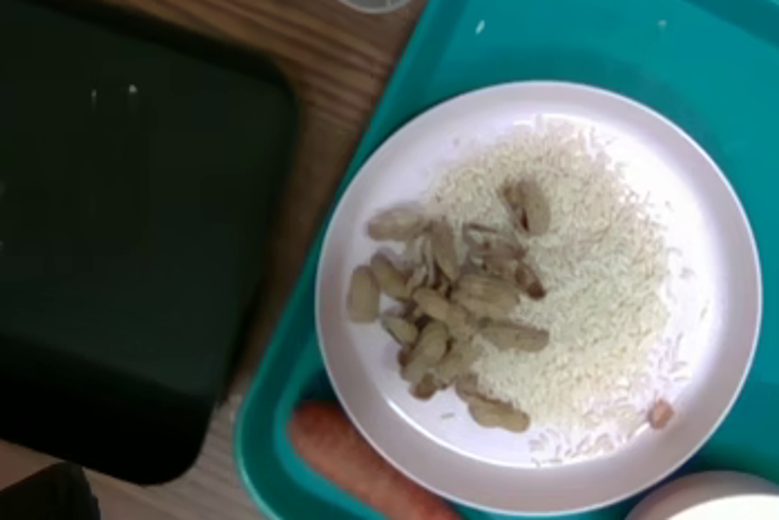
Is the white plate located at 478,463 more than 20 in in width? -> no
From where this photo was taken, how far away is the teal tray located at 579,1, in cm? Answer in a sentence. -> The teal tray located at 579,1 sits 30.5 cm from the camera.
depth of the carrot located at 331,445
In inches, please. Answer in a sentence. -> The distance from the camera to the carrot located at 331,445 is 12.3 in.
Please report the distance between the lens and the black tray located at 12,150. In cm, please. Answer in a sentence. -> The camera is separated from the black tray located at 12,150 by 32.2 cm.
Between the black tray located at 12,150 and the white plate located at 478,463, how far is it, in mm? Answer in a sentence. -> As the crow flies, the white plate located at 478,463 to the black tray located at 12,150 is 252 mm.
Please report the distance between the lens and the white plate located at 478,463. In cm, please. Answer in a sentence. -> The camera is separated from the white plate located at 478,463 by 33.1 cm.
